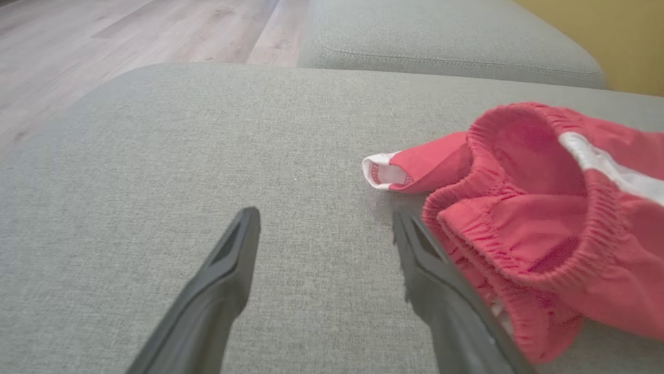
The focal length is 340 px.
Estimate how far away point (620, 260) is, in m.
0.13
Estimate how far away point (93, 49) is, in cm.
134.8
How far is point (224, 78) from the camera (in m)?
0.37
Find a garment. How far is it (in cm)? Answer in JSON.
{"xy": [595, 217], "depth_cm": 12.7}
